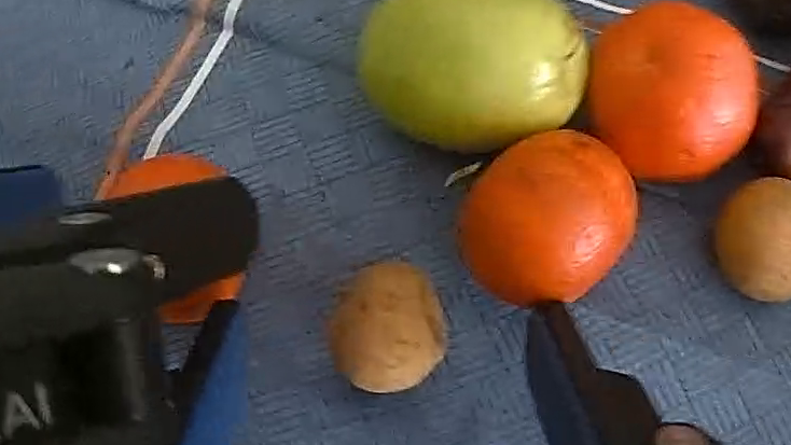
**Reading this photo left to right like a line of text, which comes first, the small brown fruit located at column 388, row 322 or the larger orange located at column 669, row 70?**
The small brown fruit

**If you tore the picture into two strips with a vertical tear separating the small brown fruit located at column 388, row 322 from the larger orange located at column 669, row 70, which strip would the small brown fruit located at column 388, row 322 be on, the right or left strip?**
Left

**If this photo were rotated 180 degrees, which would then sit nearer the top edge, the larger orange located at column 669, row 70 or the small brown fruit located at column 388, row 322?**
The small brown fruit

